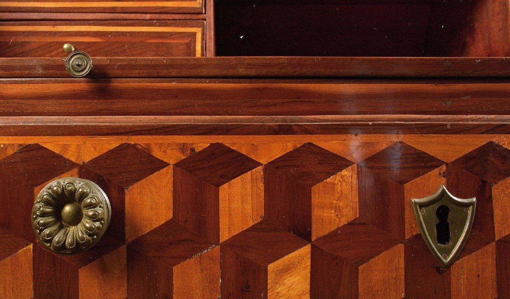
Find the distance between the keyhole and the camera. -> The camera is 22.7 cm from the keyhole.
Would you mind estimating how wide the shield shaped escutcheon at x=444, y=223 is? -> I'd estimate 3.0 cm.
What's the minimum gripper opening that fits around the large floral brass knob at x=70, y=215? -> Maybe 4.1 cm.
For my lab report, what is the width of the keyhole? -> About 0.8 cm, judging by the image.
